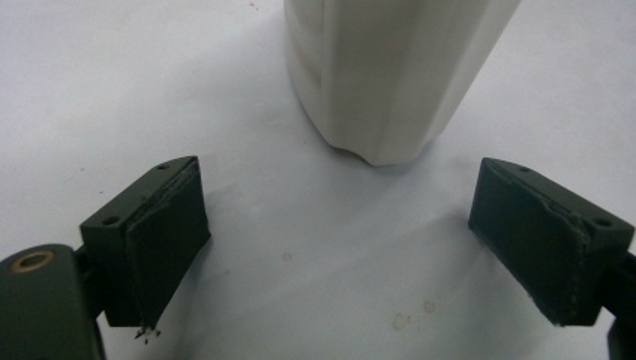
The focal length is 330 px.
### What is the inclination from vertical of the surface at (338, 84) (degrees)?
1

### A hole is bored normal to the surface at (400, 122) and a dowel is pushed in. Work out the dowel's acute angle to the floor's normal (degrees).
89

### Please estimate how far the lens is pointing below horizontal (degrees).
65

